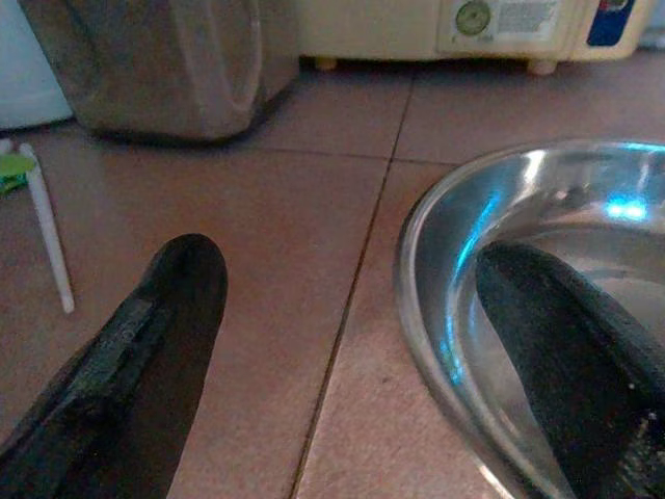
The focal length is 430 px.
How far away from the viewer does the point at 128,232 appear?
192mm

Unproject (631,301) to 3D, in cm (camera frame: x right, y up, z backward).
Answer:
(10.5, -1.9, -14.7)

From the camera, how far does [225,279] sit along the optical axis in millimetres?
102

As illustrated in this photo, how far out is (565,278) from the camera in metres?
0.078

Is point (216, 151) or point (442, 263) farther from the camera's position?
point (216, 151)

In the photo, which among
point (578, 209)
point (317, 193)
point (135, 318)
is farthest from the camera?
point (317, 193)

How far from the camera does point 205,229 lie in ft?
0.629

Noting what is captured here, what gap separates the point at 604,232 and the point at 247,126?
184 mm

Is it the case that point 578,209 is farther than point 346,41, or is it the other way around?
point 346,41

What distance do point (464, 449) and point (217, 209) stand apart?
149mm

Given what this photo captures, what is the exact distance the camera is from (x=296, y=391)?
0.128 meters

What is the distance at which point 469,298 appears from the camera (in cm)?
14.9

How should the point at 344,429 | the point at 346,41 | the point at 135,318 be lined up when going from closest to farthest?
1. the point at 135,318
2. the point at 344,429
3. the point at 346,41

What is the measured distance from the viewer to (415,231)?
144mm

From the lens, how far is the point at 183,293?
7.7 centimetres

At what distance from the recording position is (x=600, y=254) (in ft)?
0.542

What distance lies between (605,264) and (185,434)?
0.525ft

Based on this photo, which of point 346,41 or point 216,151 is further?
point 346,41

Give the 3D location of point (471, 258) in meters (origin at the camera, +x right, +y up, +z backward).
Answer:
(0.053, -0.003, -0.161)

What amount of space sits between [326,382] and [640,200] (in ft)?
0.480

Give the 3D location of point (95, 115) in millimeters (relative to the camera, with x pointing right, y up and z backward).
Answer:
(-140, 78, -243)

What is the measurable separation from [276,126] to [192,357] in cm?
20.9

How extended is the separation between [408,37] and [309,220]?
0.524 feet
